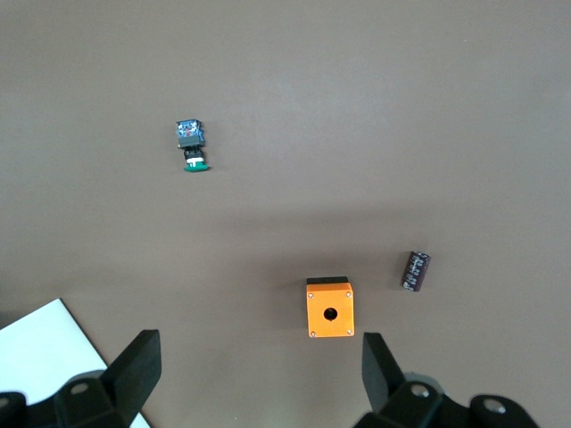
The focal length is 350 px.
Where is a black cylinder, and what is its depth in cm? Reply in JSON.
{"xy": [415, 270], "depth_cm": 56.5}
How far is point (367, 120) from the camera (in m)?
0.55
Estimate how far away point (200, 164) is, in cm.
54.9
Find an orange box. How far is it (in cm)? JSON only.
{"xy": [331, 308], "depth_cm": 56.6}
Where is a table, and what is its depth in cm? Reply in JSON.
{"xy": [260, 374], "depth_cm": 63.8}
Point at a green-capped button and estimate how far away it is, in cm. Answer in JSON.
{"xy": [190, 148], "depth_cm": 55.1}
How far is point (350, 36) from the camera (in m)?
0.53
